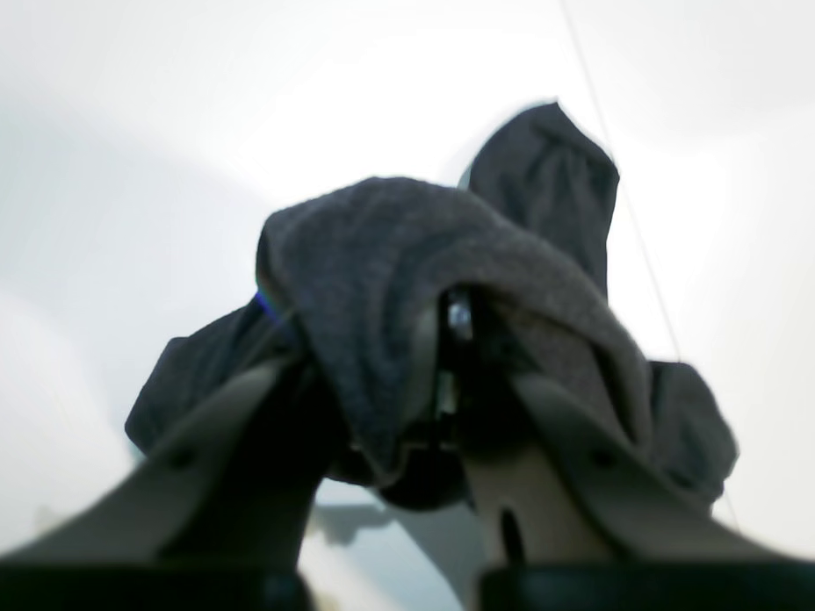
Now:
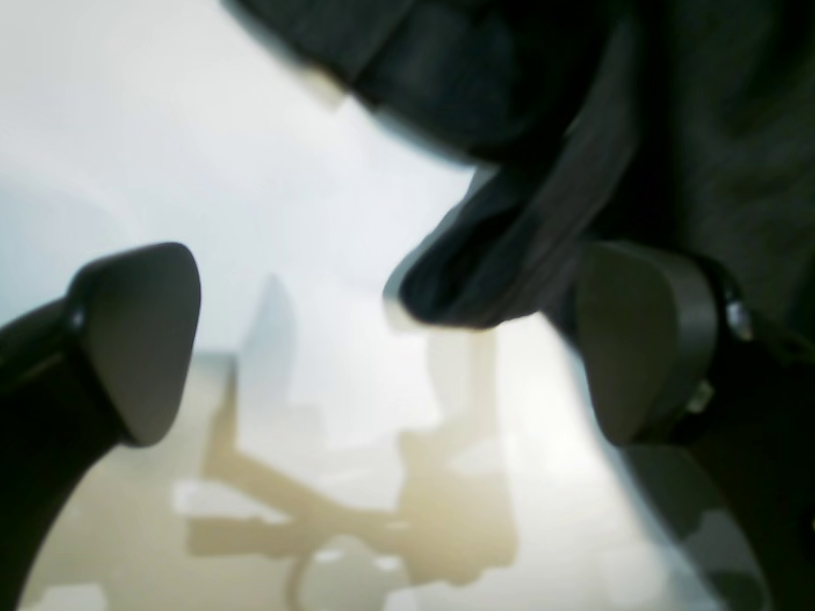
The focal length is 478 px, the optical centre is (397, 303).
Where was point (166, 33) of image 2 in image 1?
[123, 367]
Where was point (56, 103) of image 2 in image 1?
[70, 418]
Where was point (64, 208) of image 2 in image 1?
[83, 473]
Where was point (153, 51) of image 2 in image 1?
[117, 378]
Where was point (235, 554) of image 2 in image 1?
out of view
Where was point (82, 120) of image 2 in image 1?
[85, 424]
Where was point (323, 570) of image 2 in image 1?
out of view
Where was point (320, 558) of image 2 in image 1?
out of view
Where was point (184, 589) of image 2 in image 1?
out of view
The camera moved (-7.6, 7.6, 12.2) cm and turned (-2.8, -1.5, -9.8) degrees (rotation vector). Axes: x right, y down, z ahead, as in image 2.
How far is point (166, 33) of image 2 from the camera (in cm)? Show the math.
Match in image 1: (123, 367)
Lens distortion: small
Corrected for the turn = (123, 367) rotated by (2.8, 1.5, 9.8) degrees = (135, 297)
Disparity in y = 297 - 33 = 264 px
Pixels from centre = 297 - 303 = -6 px
Depth = (focal length * move down - pixels from centre * move ahead) / disparity = (478 * 7.6 - (-6) * 12.2) / 264 = (3632.8 - (-73.2)) / 264 = 3706 / 264 = 14.0 cm
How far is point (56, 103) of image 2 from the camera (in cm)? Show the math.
Match in image 1: (70, 418)
Lens distortion: small
Corrected for the turn = (70, 418) rotated by (2.8, 1.5, 9.8) degrees = (78, 337)
Disparity in y = 337 - 103 = 234 px
Pixels from centre = 337 - 303 = 34 px
Depth = (focal length * move down - pixels from centre * move ahead) / disparity = (478 * 7.6 - 34 * 12.2) / 234 = (3632.8 - 414.8) / 234 = 3218 / 234 = 13.8 cm
